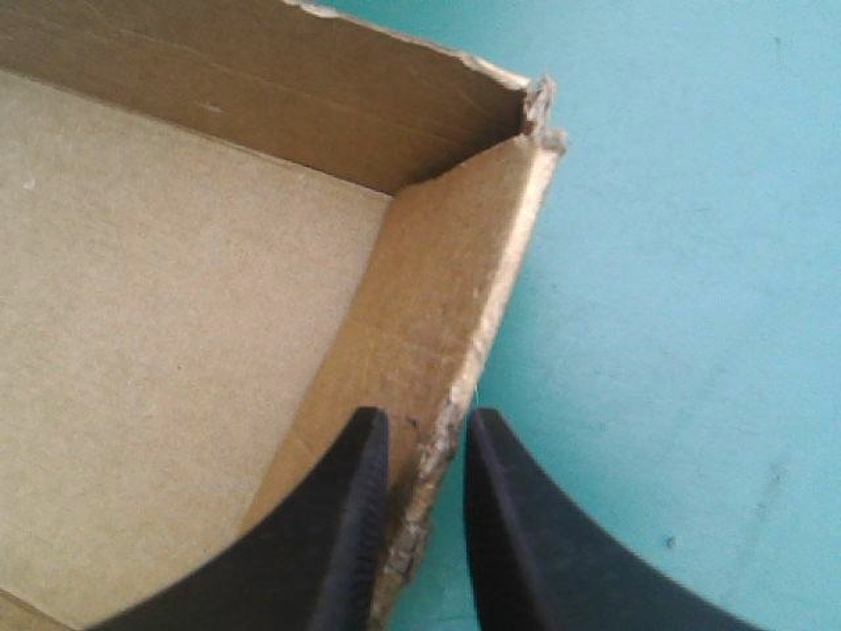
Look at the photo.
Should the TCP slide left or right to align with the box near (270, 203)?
left
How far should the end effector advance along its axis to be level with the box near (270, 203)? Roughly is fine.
12 centimeters
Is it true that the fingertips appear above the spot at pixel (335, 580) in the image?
yes
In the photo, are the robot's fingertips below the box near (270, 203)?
yes
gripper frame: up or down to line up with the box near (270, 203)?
up
